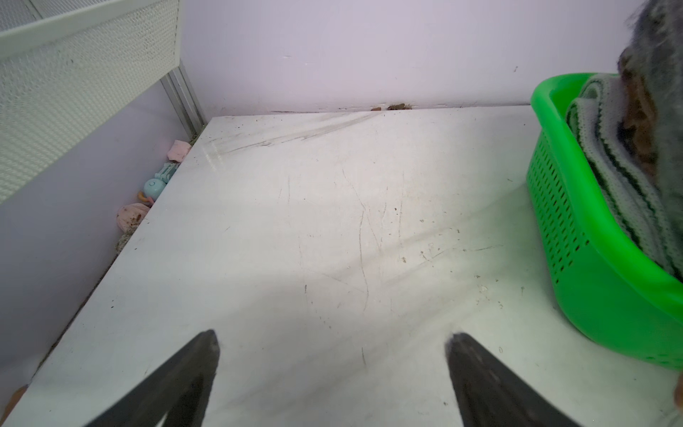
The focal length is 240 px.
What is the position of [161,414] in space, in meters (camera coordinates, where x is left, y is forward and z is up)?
(0.047, 0.064, -0.051)

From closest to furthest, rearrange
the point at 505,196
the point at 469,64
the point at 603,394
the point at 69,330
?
the point at 603,394
the point at 69,330
the point at 505,196
the point at 469,64

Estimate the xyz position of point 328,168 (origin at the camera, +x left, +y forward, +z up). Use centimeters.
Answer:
(1.3, 32.2, 5.3)

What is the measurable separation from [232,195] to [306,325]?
0.181 metres

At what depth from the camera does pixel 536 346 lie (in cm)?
17.6

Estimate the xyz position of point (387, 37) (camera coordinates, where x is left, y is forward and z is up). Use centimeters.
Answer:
(-7.2, 34.8, 23.6)

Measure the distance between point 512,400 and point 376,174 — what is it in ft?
0.849

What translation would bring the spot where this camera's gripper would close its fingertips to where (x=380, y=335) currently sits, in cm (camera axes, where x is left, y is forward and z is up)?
(-3.3, 9.1, -4.1)

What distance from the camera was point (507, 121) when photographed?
374mm

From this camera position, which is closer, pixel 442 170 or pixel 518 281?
pixel 518 281

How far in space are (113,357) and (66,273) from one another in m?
0.108

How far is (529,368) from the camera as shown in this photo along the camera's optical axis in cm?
16.8

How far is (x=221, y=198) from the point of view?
0.972 ft

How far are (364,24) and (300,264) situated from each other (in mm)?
324

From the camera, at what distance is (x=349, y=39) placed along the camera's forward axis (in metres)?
0.352

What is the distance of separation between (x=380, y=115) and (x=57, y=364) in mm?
447

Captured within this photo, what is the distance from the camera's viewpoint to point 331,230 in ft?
0.831

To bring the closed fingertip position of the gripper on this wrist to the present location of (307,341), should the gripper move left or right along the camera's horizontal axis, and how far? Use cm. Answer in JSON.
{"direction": "left", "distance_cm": 2.4}

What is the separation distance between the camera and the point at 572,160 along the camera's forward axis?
0.164 metres

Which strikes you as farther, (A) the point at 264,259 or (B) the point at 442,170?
(B) the point at 442,170

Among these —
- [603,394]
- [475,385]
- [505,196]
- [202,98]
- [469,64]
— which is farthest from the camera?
[202,98]

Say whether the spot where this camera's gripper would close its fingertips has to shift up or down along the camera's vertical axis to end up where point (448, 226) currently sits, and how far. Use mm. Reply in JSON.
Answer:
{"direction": "up", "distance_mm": 34}

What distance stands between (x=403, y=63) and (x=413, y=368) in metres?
0.378

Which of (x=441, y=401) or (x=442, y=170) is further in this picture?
(x=442, y=170)

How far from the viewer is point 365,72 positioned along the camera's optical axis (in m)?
0.381

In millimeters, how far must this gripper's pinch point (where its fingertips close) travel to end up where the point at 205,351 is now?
48

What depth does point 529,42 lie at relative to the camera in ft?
1.128
